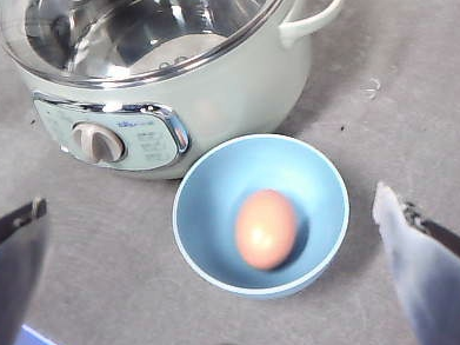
[INFO] lateral gap from the gripper to the lid at (100, 20) (centimeters; use signs: + is right): -11.2
[INFO] alignment offset from the gripper's centerline to the egg at (265, 223) (centimeters; count right and up as positive): +3.3, -13.4
[INFO] the bowl at (250, 164) distance along gripper axis (centimeters): 25.0
[INFO] forward gap from the fingertips along the approach axis to the egg at (265, 223) (centimeters): 20.0
[INFO] the bowl at (250, 164) side relative to gripper (left/right): right
[INFO] end effector to the lid at (100, 20) axial (centimeters): 38.9
